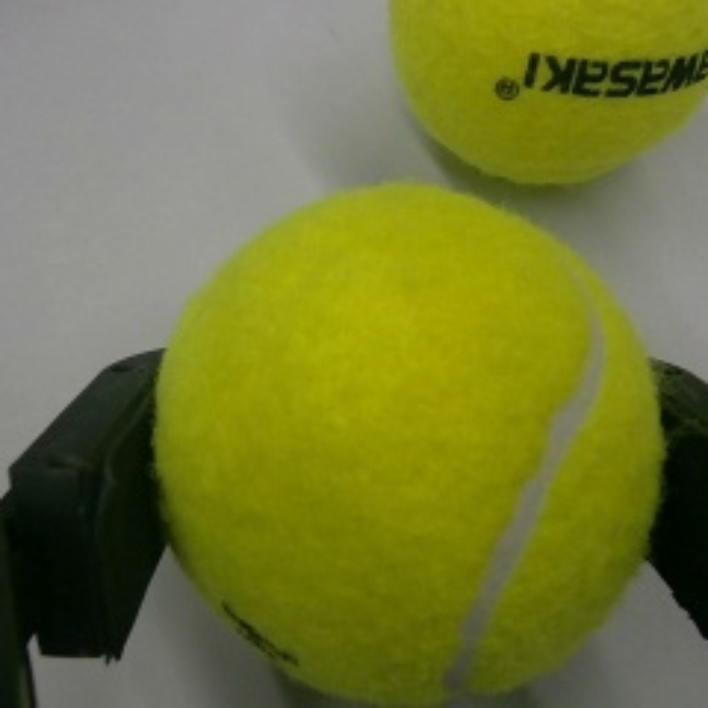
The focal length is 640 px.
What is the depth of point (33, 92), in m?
0.166
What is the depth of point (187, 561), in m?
0.066
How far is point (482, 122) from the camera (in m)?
0.119
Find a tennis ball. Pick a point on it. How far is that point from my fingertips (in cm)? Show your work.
Where the fingertips would meet: pixel (385, 402), depth ≈ 11.2 cm
Tennis ball: pixel (408, 435), depth ≈ 5.0 cm
Forward = object depth − fingertip depth = 5.0 − 11.2 = -6.2 cm
Right of the fingertips ≈ -0.3 cm
Down from the fingertips ≈ -0.2 cm
Straight-line distance = √(forward² + right² + down²) = √((-6.2)² + (-0.3)² + (-0.2)²) = 6.2 cm
